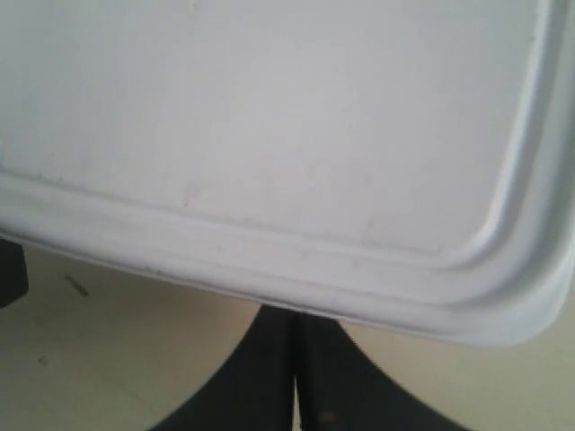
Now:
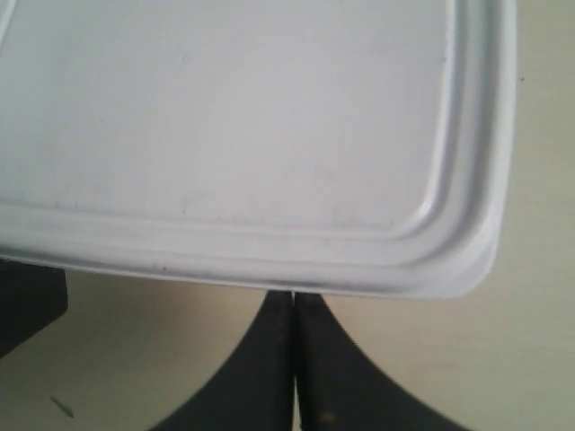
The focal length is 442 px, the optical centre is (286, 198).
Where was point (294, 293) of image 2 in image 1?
on the gripper
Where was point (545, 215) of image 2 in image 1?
out of view
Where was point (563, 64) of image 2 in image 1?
out of view
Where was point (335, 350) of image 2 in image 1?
on the gripper
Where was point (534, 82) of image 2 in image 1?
out of view
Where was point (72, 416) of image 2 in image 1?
[93, 297]
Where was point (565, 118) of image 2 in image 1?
out of view
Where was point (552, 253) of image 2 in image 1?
out of view
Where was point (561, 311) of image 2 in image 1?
out of view
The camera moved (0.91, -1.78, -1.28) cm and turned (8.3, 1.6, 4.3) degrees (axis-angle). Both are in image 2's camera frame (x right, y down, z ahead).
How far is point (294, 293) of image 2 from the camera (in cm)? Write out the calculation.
Same point in image 1: it moves with the camera, so can't triangulate
Depth ≈ 11.2 cm
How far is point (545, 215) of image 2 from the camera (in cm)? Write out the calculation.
Same point in image 1: out of view, so can't triangulate
Depth ≈ 16.0 cm
